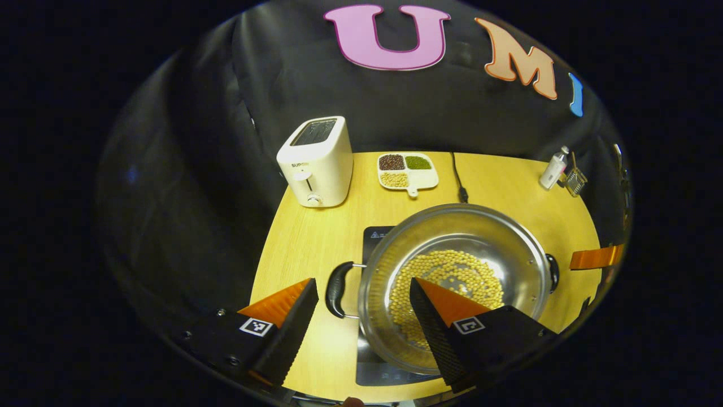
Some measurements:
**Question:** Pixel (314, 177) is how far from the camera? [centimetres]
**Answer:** 32.9 centimetres

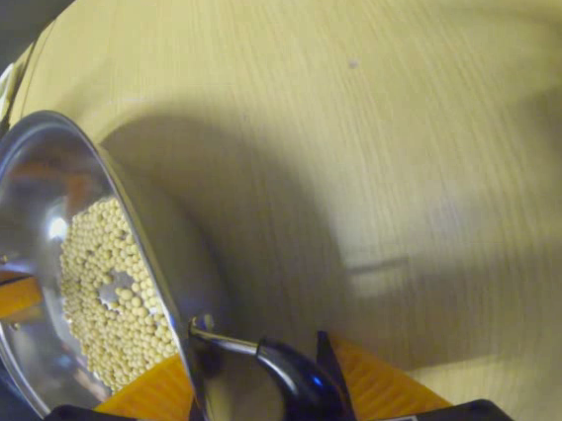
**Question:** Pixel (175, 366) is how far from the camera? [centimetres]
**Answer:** 10.6 centimetres

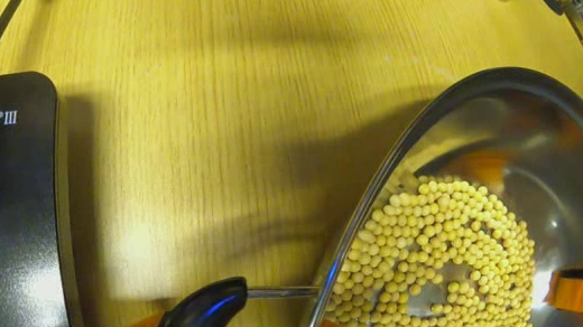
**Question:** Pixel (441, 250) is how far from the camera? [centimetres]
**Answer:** 18.3 centimetres

